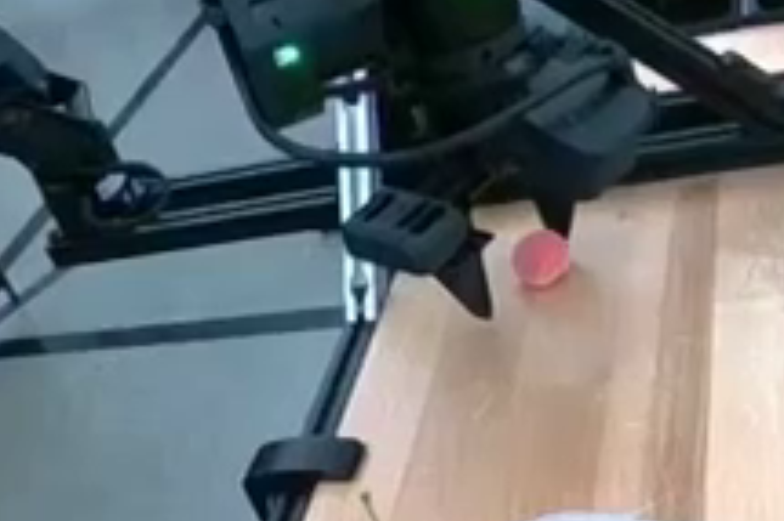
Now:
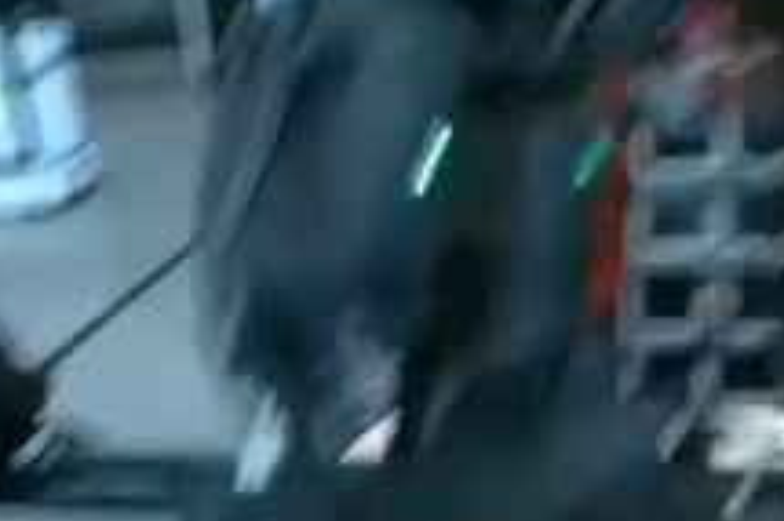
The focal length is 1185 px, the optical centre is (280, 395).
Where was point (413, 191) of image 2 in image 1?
moved
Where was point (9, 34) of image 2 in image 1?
out of view
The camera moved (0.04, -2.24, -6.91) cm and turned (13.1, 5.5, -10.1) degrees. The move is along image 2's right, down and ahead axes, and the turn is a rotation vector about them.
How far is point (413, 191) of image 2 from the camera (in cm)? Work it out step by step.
In image 1: it moved, so can't triangulate
Depth by eye: about 27.9 cm
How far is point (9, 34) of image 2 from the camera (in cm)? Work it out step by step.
In image 1: out of view, so can't triangulate
Depth by eye: about 472.3 cm
